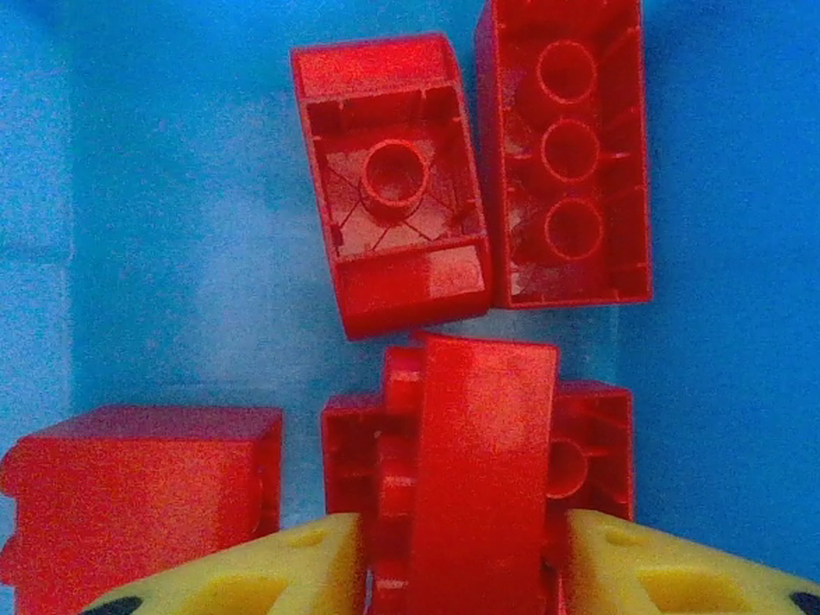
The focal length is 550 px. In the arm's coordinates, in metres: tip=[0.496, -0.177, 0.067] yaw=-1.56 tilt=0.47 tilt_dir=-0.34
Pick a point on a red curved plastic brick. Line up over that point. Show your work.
Red curved plastic brick: at (475, 475)
Where the gripper would land: (461, 542)
Gap right in the picture ≈ -0.001 m
Gap up in the picture ≈ 0.015 m
Picture right, in the arm's axes = (cos(yaw), sin(yaw)) = (cos(-1.56), sin(-1.56)) = (0.011, -1.000)
Picture up, in the arm's axes = (-sin(yaw), cos(yaw)) = (1.000, 0.011)
Move = gap right * picture right + gap up * picture up = -0.001 * (0.011, -1.000) + 0.015 * (1.000, 0.011) = (0.015, 0.001) m
New position = tip + move = (0.496, -0.177) + (0.015, 0.001) = (0.511, -0.176) m
Length of the move = sqrt(0.015^2 + 0.001^2) = 0.015 m
Lined up already (within 0.02 m)? 0.015 < 0.02, so yes
